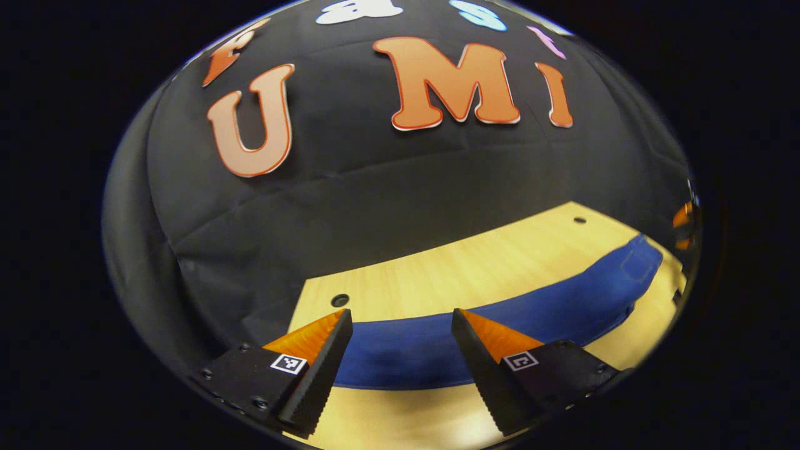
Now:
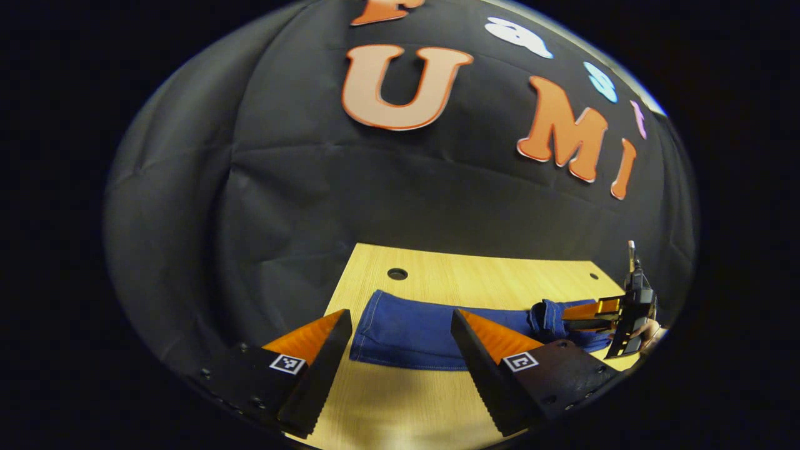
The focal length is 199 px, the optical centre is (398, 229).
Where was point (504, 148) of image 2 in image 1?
[381, 134]
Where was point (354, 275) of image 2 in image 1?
[304, 314]
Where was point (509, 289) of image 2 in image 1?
[463, 280]
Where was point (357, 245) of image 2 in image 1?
[306, 281]
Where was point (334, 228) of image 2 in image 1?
[278, 273]
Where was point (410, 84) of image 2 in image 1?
[259, 121]
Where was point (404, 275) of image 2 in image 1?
[346, 299]
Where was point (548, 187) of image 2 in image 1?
[463, 149]
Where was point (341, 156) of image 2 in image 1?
[245, 213]
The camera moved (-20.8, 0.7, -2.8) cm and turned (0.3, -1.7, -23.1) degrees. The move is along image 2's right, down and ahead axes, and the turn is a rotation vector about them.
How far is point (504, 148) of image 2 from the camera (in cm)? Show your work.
In image 1: (381, 134)
Lens distortion: too large to triangulate
Depth ≈ 43.2 cm
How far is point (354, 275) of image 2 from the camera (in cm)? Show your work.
In image 1: (304, 314)
Lens distortion: too large to triangulate
Depth ≈ 50.4 cm
